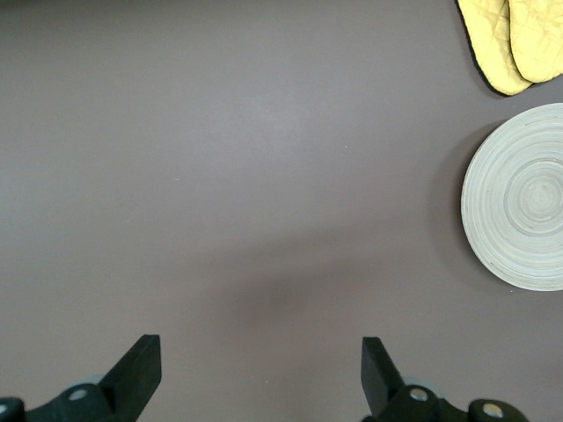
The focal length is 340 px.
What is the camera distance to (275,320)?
0.586 meters

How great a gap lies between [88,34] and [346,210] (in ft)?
1.609

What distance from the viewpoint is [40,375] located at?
23.32 inches

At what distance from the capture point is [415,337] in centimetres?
59.6

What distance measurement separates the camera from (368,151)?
55.3cm

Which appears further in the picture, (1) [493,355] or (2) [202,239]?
(1) [493,355]

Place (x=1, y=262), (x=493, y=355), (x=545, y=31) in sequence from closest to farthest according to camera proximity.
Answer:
1. (x=545, y=31)
2. (x=1, y=262)
3. (x=493, y=355)

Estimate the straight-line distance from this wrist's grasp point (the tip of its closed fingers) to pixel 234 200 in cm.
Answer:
41.0

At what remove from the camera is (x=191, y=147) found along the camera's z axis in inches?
21.57

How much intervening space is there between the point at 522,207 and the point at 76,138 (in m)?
0.738

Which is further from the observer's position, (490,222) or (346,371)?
(346,371)

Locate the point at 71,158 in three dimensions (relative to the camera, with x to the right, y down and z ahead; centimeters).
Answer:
(-34.4, -9.1, 54.8)

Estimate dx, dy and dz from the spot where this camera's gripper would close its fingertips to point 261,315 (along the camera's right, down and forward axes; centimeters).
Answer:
(-2.8, 11.0, 42.0)

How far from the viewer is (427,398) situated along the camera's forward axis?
10.1 centimetres

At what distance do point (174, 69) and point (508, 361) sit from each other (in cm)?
76.0

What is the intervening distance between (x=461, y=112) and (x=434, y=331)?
0.374 metres

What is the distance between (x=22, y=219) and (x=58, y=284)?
122 mm

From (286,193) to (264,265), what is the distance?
126 millimetres

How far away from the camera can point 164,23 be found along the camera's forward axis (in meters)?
0.523

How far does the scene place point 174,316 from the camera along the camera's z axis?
1.914 ft

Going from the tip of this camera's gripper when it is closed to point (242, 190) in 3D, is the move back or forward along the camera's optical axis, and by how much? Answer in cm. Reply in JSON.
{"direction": "forward", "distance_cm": 39.3}

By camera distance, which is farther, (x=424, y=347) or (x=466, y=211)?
(x=424, y=347)

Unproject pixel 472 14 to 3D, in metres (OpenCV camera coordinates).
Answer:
(0.289, -0.307, 0.518)

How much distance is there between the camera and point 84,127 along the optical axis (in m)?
0.542

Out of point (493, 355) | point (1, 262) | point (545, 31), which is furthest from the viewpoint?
point (493, 355)

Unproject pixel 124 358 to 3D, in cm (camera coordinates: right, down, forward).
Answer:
(-6.1, 5.4, 12.8)

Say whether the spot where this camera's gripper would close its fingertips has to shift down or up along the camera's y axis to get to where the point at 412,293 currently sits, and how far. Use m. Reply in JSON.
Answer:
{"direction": "down", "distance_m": 0.073}
